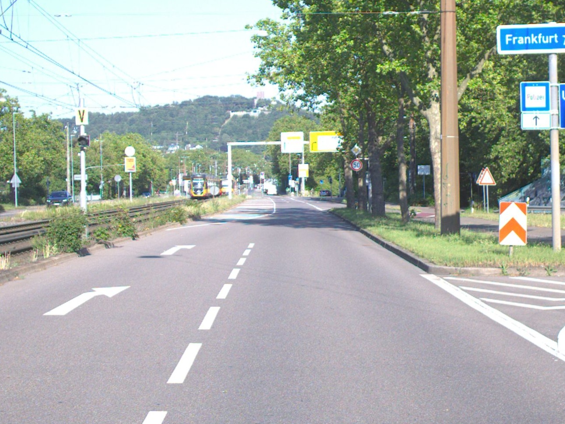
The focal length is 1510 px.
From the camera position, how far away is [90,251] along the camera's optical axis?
106 ft

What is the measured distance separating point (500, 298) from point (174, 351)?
27.4 feet

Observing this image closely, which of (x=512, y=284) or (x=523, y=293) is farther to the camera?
(x=512, y=284)

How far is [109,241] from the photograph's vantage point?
36673 millimetres

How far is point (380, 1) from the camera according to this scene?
48911 mm

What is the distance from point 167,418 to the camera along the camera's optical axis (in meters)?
10.2

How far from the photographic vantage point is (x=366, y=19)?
4900 centimetres

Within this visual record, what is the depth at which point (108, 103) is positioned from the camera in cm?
3649

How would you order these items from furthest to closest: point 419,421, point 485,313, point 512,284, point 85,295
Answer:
1. point 512,284
2. point 85,295
3. point 485,313
4. point 419,421

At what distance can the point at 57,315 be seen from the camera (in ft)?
59.2

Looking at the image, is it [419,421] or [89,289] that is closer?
[419,421]

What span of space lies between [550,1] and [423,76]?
7.65 metres

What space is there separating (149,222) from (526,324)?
88.4ft

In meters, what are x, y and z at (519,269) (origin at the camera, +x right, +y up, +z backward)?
(4.07, -0.98, -25.90)

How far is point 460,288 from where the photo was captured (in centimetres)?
2358

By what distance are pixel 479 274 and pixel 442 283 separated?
186 centimetres

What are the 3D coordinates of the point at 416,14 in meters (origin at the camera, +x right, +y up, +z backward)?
(4.31, 6.30, -48.36)

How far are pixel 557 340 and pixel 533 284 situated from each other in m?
8.90

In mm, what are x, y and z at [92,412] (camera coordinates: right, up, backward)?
(-1316, -1380, -10483)

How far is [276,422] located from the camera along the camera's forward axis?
32.8ft

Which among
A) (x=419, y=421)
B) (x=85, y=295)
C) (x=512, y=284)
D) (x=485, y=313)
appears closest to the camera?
(x=419, y=421)

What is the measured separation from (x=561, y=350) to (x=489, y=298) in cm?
697

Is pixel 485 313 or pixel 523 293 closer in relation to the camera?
pixel 485 313
